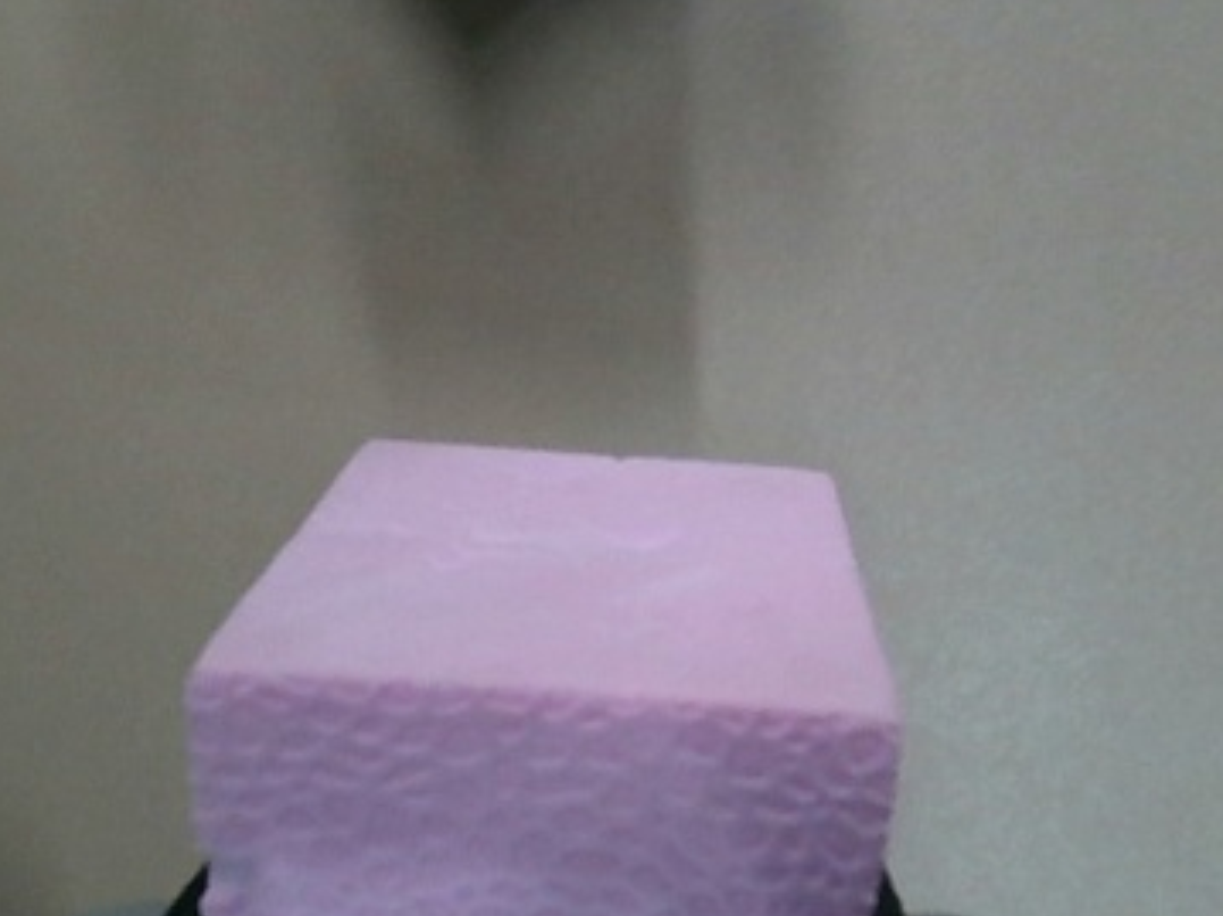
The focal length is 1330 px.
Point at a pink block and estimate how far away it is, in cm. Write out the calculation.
Position in the image: (546, 720)
Edges: (199, 815), (887, 815)
Apparent size = 887 − 199 = 688 px
Real size ≈ 5.7 cm
Depth = focal length × real size / apparent size = 1330 × 5.7 / 688 = 11.0 cm
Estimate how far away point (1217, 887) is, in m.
0.281
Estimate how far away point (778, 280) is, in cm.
25.8
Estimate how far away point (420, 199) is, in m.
0.260
